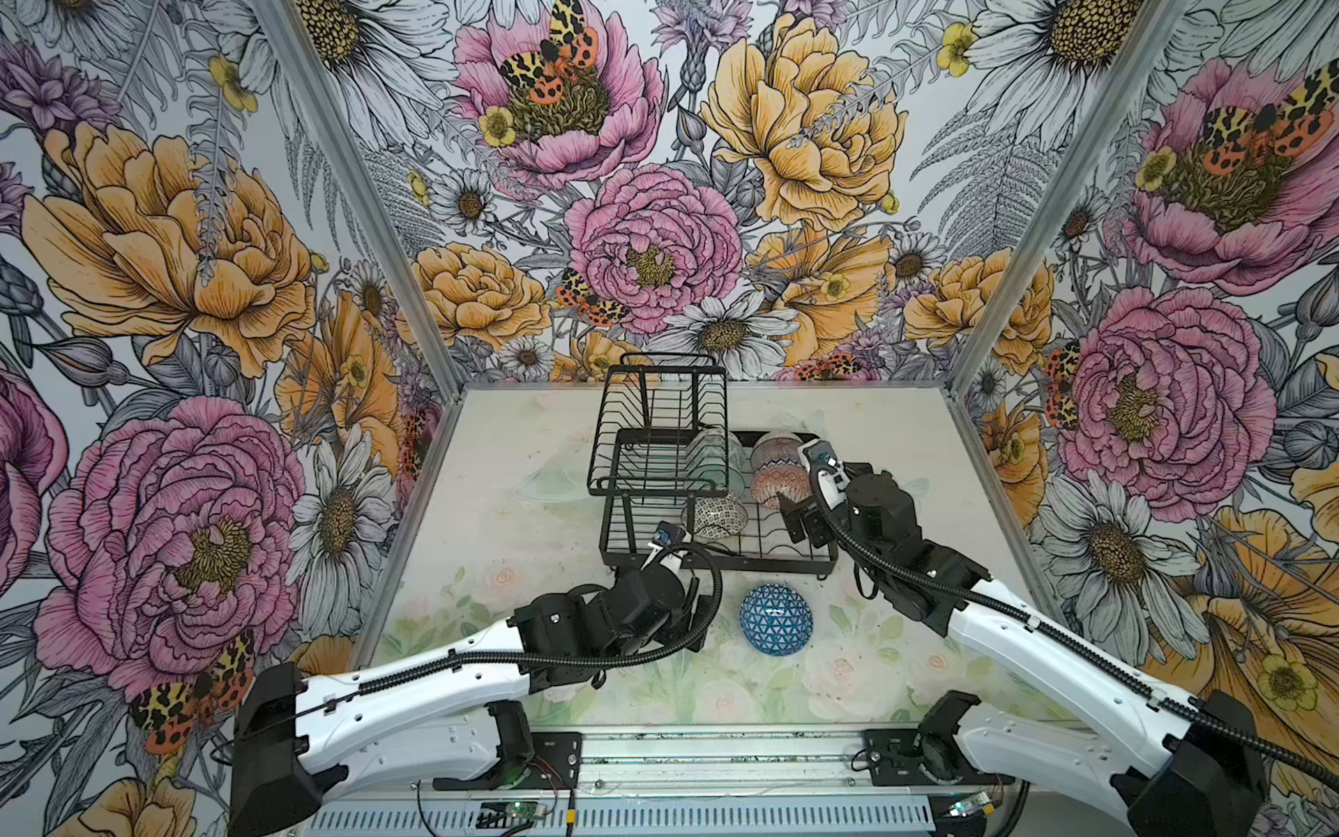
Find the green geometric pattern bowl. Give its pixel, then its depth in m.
(720, 457), 0.791 m
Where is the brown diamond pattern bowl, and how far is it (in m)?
(721, 515), 0.991 m
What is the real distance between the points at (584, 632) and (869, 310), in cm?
90.0
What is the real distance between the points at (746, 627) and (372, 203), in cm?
95.8
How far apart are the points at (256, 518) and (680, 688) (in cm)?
63.9
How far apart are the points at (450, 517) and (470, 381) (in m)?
0.39
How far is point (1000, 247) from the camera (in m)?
1.02
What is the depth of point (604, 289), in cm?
107.9
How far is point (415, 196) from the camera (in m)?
0.93
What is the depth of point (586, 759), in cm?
77.2
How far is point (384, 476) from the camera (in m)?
1.01
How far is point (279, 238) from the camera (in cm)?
74.0
